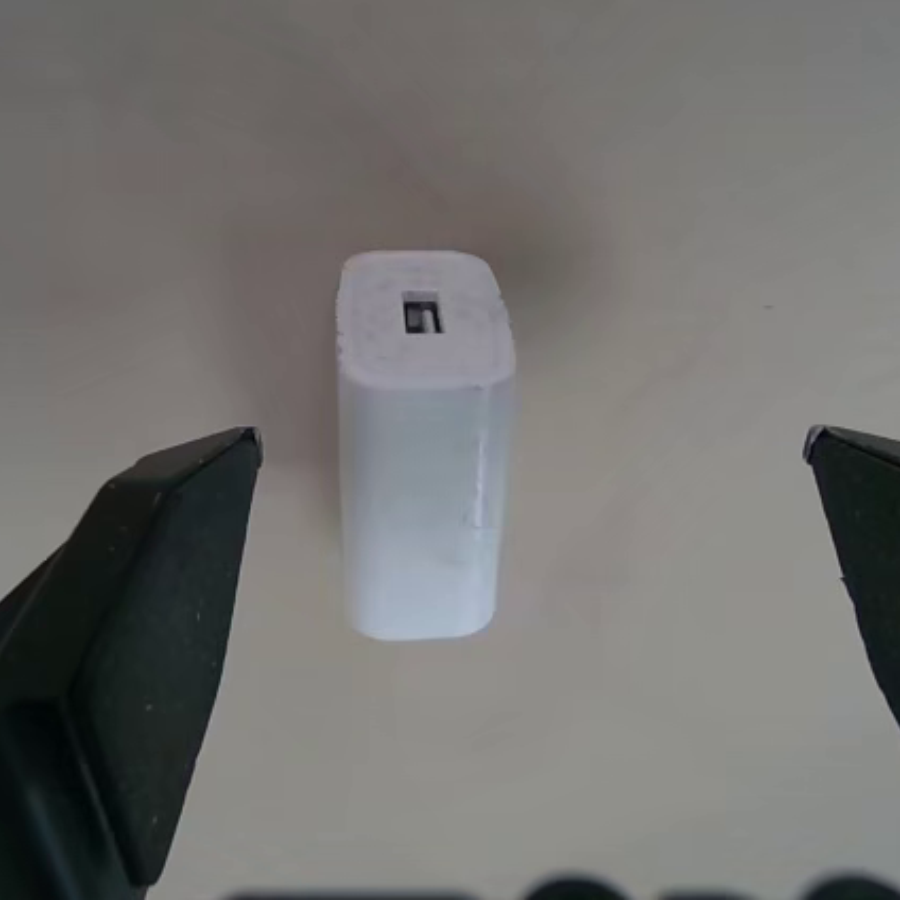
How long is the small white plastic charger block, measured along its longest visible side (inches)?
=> 2.2 inches
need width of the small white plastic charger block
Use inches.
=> 0.8 inches
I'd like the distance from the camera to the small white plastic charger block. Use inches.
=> 4.3 inches
